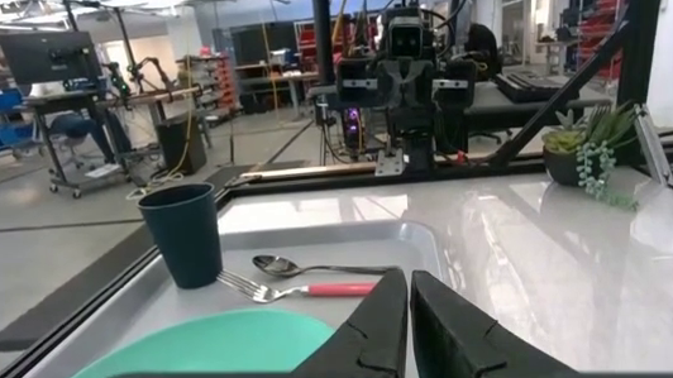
If the image were mistakenly rotated 180 degrees, which side of centre would the cup land on, left or right?
right
Which side edge of the image is the cup not close to, left or right?
right
